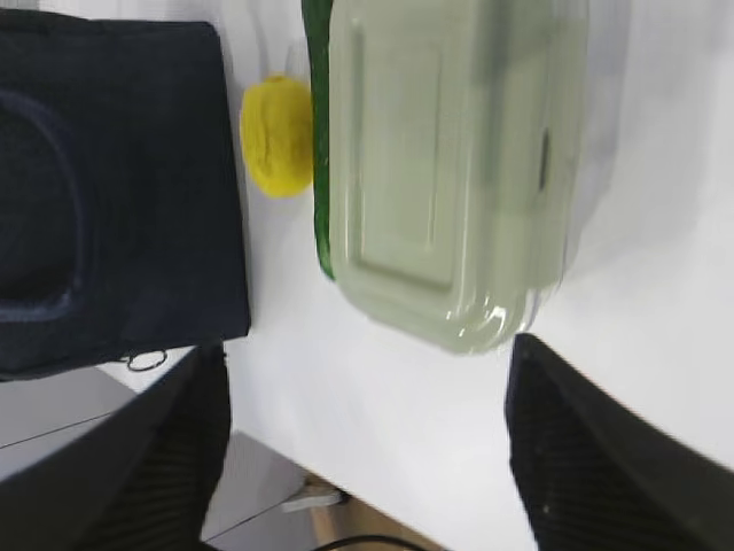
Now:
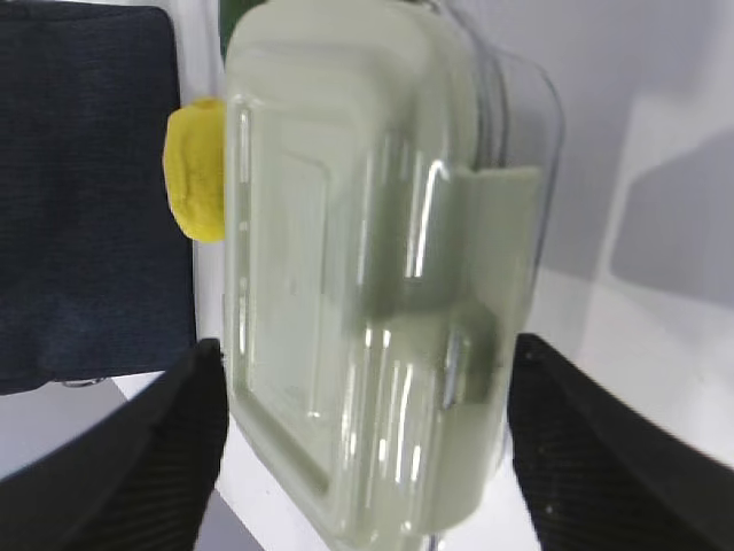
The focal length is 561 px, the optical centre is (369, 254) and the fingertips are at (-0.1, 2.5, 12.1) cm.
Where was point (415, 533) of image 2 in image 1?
[523, 288]
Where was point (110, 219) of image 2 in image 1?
[180, 200]
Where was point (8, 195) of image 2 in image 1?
[100, 179]
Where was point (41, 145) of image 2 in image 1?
[125, 137]
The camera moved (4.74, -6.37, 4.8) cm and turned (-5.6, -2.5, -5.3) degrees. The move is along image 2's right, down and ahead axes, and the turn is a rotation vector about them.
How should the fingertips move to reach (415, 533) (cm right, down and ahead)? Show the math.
In image 1: (523, 288)
Lens distortion: small
Corrected for the turn = (523, 288) rotated by (5.6, 2.5, 5.3) degrees = (548, 249)
Disparity in y = 249 - 533 = -284 px
Pixels from centre = 249 - 254 = -5 px
Depth = (focal length × move down - pixels from centre × move ahead) / disparity = (561 × (-6.37) - (-5) × 4.8) / (-284) = (-3573.57 - (-24)) / (-284) = -3549.57 / (-284) = 12.5 cm
Right of the camera = (x - centre x) × depth / focal length = (415 - 369) × 12.5 / 561 = 1.0 cm
Down from the camera = (y - centre y) × depth / focal length = (533 - 254) × 12.5 / 561 = 6.2 cm
From the fingertips = (right, down, depth) - fingertips = (1.0, 6.2, 12.5) - (-0.1, 2.5, 12.1) = (1.1, 3.7, 0.4) cm
Between the fingers? no
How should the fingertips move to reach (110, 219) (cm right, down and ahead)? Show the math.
In image 1: (180, 200)
Lens distortion: small
Corrected for the turn = (180, 200) rotated by (5.6, 2.5, 5.3) degrees = (212, 129)
Disparity in x = 212 - 110 = 102 px
Pixels from centre = 212 - 369 = -157 px
Depth = (focal length × move right - pixels from centre × move ahead) / disparity = (561 × 4.74 - (-157) × 4.8) / 102 = (2659.14 - (-753.6)) / 102 = 3412.74 / 102 = 33.5 cm
Right of the camera = (x - centre x) × depth / focal length = (110 - 369) × 33.5 / 561 = -15.5 cm
Down from the camera = (y - centre y) × depth / focal length = (219 - 254) × 33.5 / 561 = -2.1 cm
From the fingertips = (right, down, depth) - fingertips = (-15.5, -2.1, 33.5) - (-0.1, 2.5, 12.1) = (-15.4, -4.6, 21.4) cm
Between the fingers? no
